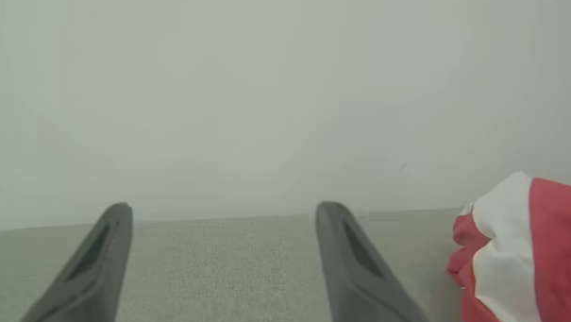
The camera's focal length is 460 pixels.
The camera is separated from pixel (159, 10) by 54.5 centimetres.
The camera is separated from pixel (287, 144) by 62.5 centimetres.
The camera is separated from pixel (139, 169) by 60.1 centimetres.
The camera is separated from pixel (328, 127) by 62.7 centimetres.
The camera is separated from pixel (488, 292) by 28.0 centimetres.
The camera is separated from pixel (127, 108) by 57.3 centimetres.
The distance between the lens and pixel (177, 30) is 55.5 centimetres.
